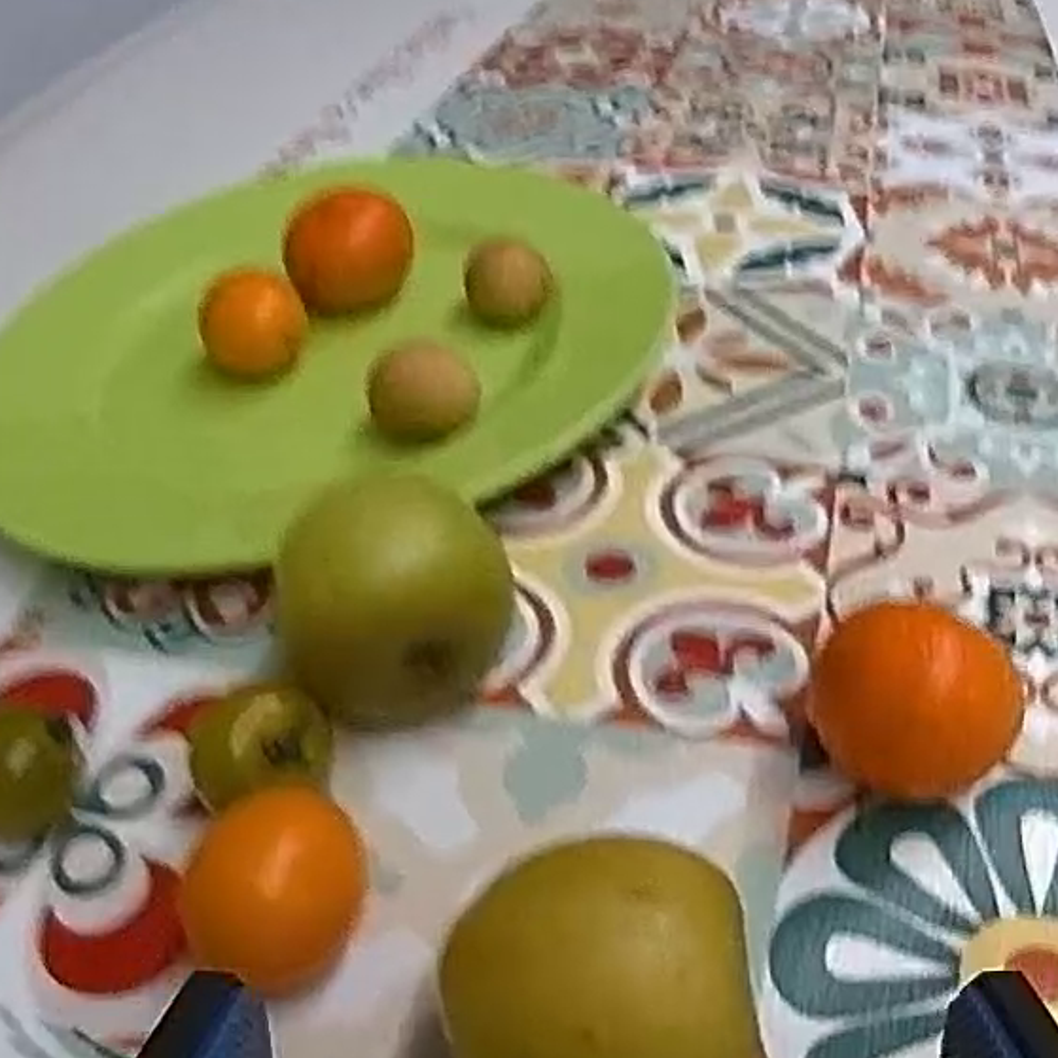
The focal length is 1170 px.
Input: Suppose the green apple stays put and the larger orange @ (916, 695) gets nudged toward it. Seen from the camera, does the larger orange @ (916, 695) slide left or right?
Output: left
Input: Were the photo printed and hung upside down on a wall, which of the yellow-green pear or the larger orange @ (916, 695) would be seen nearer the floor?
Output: the larger orange
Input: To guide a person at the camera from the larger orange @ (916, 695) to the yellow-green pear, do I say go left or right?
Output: left
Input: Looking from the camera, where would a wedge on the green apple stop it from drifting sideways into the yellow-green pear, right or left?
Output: right
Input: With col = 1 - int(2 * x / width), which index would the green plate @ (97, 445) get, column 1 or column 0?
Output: column 1
